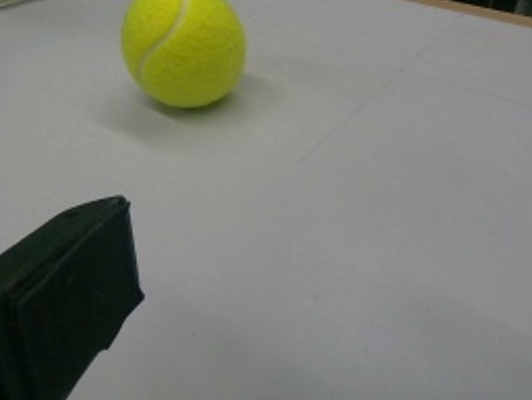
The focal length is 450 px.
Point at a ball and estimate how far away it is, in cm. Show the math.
Pixel: (183, 36)
Edge pixels: (121, 44), (245, 44)
Size in the image = 245 - 121 = 124 px
Physical size ~ 6.3 cm
Distance = focal length * physical size / size in the image = 450 * 6.3 / 124 = 22.9 cm
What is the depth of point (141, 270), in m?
0.171
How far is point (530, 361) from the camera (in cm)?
14.9
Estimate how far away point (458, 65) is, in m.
0.324
